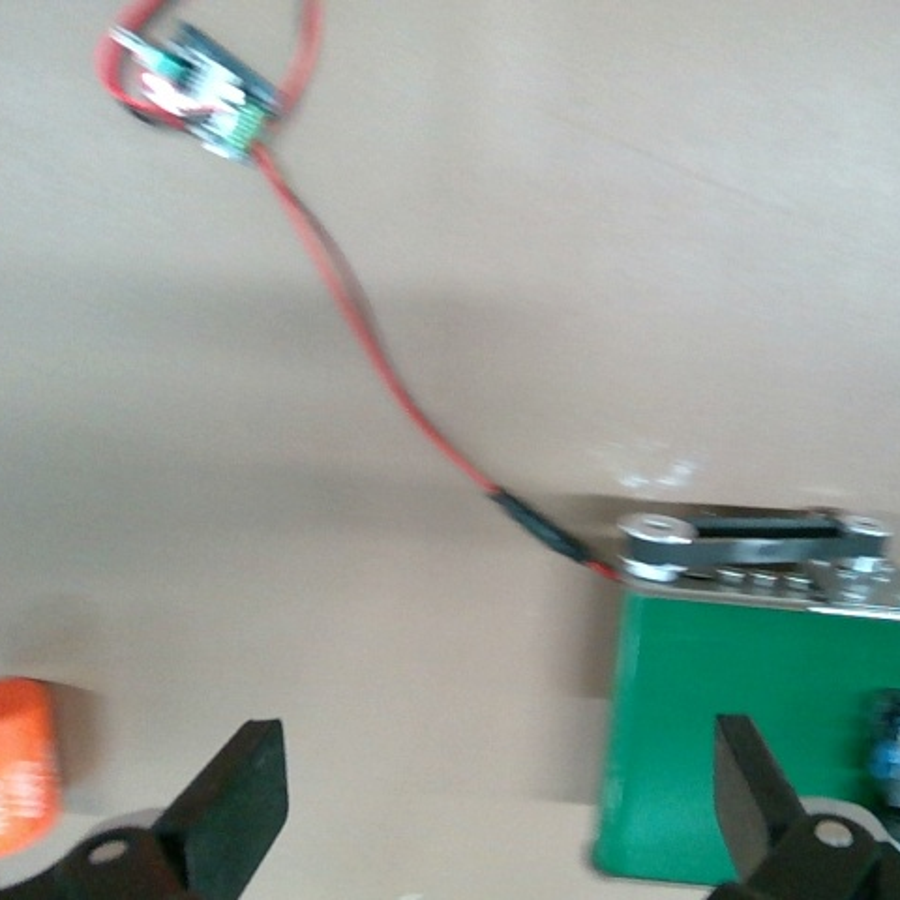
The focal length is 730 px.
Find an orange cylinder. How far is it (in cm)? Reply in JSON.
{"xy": [4, 765], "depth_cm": 37.6}
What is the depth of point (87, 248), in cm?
33.7
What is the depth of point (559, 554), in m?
0.37
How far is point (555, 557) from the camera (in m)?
0.38
